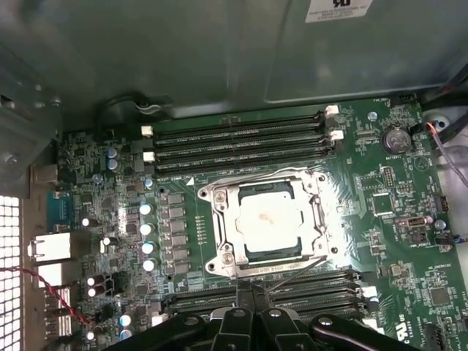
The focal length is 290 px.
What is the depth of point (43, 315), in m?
0.19
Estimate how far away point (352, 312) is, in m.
0.21
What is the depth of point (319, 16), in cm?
14.0
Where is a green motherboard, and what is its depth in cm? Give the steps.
Pixel: (192, 205)
Edges: (47, 224), (449, 224)
Span in the image = 449 - 47 = 402 px
Real span ~ 30.7 cm
Depth = focal length * real span / span in the image = 290 * 30.7 / 402 = 22.1 cm
